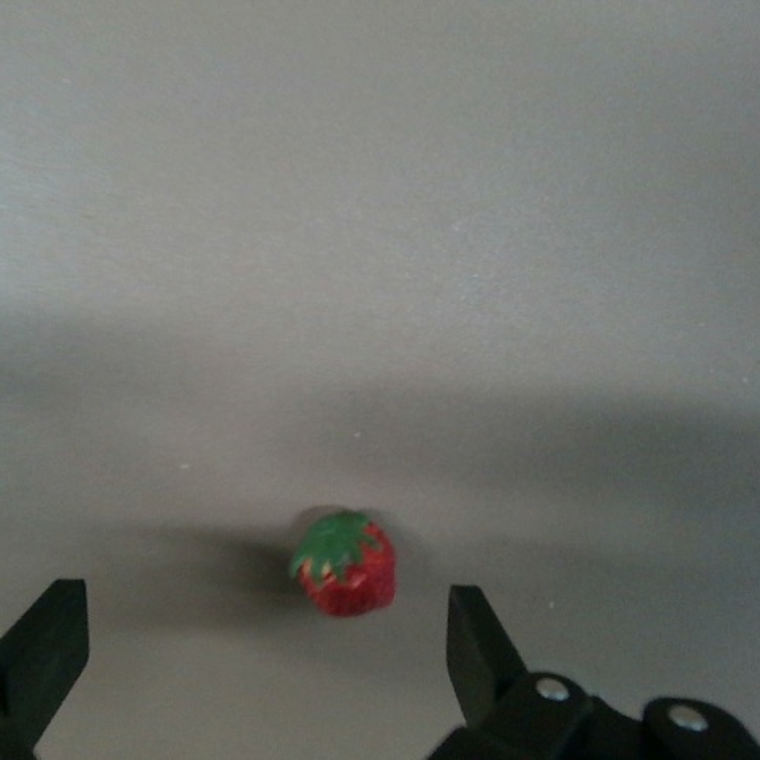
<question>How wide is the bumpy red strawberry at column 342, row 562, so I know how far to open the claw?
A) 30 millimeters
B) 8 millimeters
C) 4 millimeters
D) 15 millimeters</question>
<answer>A</answer>
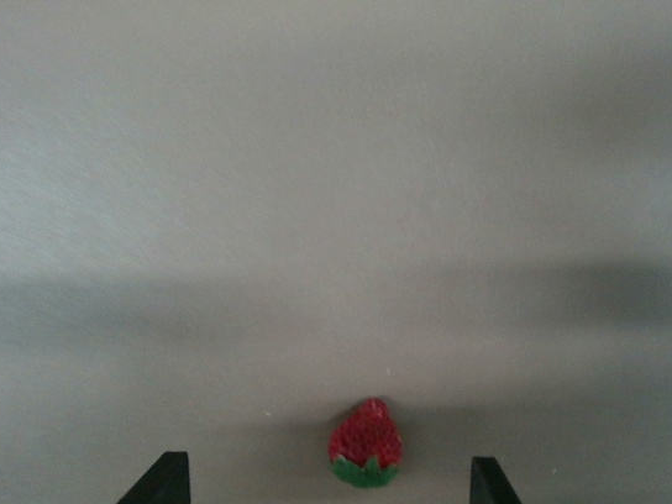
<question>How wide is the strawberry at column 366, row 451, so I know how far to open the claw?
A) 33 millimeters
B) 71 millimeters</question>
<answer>A</answer>
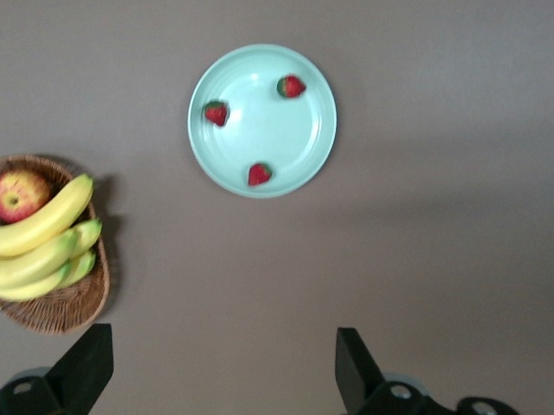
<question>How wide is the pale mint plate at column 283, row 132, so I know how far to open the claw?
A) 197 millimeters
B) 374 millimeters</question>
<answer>A</answer>
